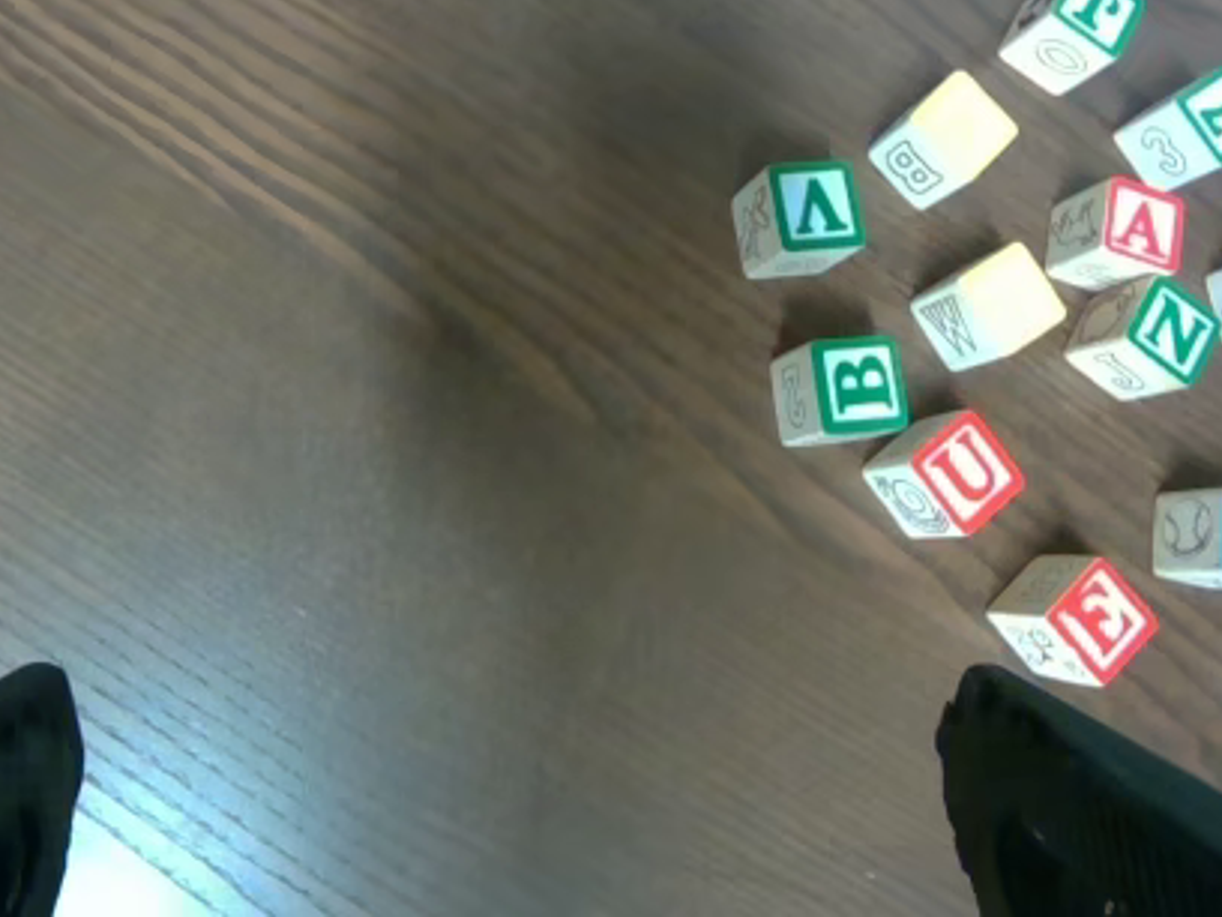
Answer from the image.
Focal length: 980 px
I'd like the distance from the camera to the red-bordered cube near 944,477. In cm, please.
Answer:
30.5 centimetres
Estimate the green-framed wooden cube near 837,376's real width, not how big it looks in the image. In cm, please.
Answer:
3.9 centimetres
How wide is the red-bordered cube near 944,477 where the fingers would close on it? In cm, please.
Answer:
4.1 centimetres
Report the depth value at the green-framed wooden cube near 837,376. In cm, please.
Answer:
30.5 centimetres
